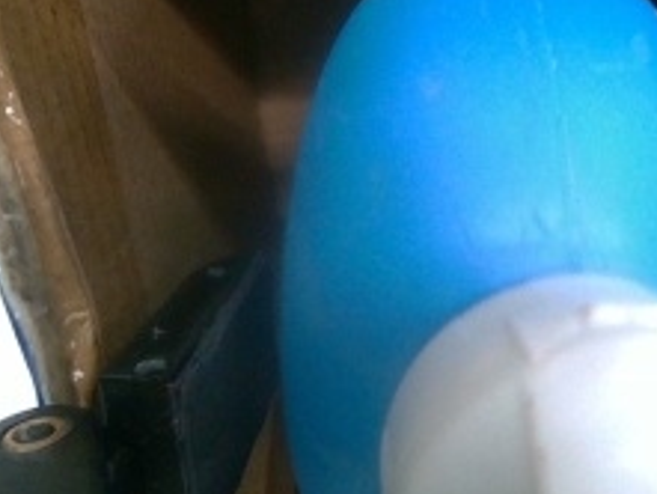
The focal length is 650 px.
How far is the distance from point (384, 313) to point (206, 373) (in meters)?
0.02

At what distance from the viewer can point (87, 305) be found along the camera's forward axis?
7.9cm

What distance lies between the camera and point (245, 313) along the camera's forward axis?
0.09 metres

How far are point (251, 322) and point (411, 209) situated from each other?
3.6 centimetres

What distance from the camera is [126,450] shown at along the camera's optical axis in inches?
2.71

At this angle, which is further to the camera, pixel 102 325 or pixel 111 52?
pixel 111 52

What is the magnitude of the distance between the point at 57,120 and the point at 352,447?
5.2 centimetres

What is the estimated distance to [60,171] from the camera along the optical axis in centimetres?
8.0

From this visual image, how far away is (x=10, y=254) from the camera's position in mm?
73

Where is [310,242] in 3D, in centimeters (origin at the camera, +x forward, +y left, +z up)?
(7.2, 0.2, 0.0)

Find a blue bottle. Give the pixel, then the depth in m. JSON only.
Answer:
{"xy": [506, 180], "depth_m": 0.062}

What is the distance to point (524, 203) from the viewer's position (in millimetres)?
61

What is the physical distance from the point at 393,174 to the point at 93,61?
0.172 ft

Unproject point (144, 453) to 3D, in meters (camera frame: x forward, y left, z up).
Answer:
(0.070, 0.019, -0.022)

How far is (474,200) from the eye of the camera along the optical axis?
6.2 cm

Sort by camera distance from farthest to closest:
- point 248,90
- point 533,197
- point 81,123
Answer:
point 248,90 → point 81,123 → point 533,197

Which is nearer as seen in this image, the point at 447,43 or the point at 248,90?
the point at 447,43

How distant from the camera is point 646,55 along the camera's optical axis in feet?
0.22

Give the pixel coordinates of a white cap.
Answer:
(610, 444)
